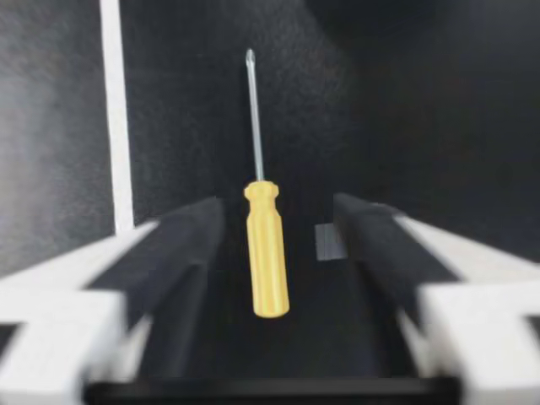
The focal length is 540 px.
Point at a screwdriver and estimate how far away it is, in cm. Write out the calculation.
Pixel: (262, 190)
Endpoints: (248, 49), (272, 317)
Size in pixels = sqrt((272 - 248)^2 + (317 - 49)^2) = 269 px
True size ≈ 14.1 cm
Distance from the camera = focal length * true size / size in pixels = 540 * 14.1 / 269 = 28.3 cm
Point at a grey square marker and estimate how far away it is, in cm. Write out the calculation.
Pixel: (328, 241)
Endpoints: (327, 223), (331, 260)
Size in pixels = sqrt((331 - 327)^2 + (260 - 223)^2) = 37 px
True size ≈ 2.0 cm
Distance from the camera = focal length * true size / size in pixels = 540 * 2.0 / 37 = 29.2 cm
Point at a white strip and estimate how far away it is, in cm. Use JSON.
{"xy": [114, 110], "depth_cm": 28.0}
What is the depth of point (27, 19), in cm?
28.0
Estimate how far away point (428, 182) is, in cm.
28.9
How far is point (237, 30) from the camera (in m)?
0.288
